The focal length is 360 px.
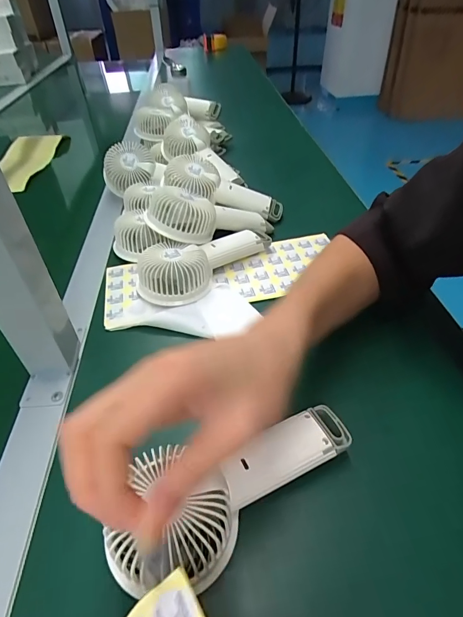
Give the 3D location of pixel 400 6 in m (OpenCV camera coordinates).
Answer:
(0.970, -1.731, 2.068)

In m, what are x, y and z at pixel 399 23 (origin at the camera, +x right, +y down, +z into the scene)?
(0.989, -1.681, 2.129)

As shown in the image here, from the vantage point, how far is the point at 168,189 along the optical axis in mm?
457

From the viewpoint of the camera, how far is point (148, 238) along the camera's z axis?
49.2cm

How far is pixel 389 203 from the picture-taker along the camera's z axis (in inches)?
13.14

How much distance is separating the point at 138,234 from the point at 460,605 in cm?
47.1

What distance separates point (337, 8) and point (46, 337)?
266.3 centimetres

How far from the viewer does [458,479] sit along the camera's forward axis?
297mm

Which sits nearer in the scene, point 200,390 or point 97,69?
point 200,390

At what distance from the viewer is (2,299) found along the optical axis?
284 millimetres

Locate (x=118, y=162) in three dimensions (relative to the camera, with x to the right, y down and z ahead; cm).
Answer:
(-18.0, -23.3, 57.5)

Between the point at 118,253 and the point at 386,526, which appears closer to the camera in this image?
the point at 386,526

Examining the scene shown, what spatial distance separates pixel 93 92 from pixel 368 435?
2079mm

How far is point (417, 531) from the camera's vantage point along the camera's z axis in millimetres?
287

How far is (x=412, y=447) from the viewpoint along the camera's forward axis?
0.32 meters

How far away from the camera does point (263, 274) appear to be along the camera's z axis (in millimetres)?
459

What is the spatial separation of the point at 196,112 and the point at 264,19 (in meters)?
1.85

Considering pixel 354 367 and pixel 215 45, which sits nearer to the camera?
pixel 354 367

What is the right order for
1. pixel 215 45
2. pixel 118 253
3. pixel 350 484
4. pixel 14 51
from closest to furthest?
pixel 350 484 → pixel 118 253 → pixel 14 51 → pixel 215 45

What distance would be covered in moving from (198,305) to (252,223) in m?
0.17

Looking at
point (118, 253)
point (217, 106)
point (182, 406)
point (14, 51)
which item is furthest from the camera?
point (14, 51)

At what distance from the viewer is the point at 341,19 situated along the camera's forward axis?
220.9cm

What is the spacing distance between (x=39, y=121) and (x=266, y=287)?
137.1 cm
